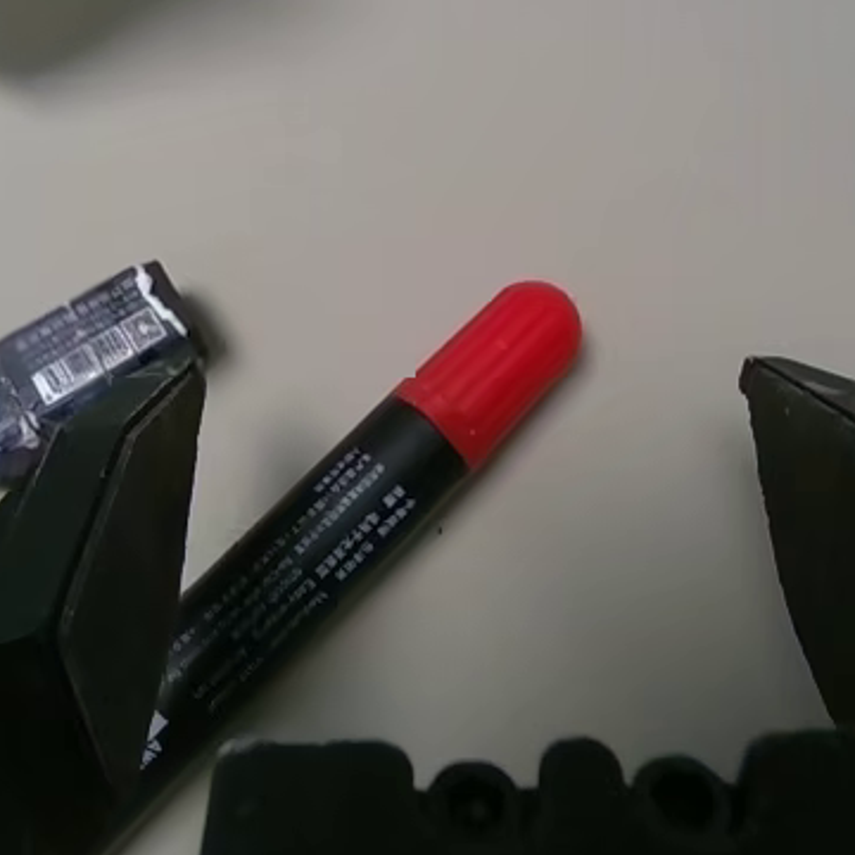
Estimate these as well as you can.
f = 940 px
how wide would u say the red cap is
I need it in inches. Leave out the unit. 0.6
how far away is the marker located at (x=376, y=492) from the red cap located at (x=476, y=388)
I need it in inches. Leave out the unit. 0.9
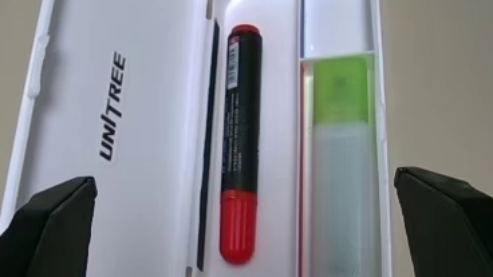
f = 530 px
how wide would u say the red marker is
I need it in inches. Leave out the unit. 0.6
